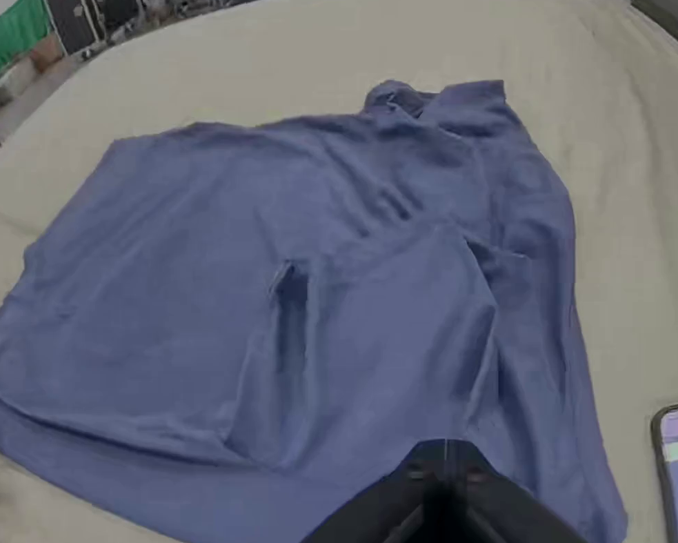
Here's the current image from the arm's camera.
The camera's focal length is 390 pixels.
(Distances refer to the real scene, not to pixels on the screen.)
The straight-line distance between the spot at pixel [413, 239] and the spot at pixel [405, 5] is 77.7 centimeters.
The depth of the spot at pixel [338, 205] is 36.9 centimeters.
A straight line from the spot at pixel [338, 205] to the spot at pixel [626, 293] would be 26.8 centimeters long.
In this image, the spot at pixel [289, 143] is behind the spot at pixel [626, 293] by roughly 19.7 centimeters.
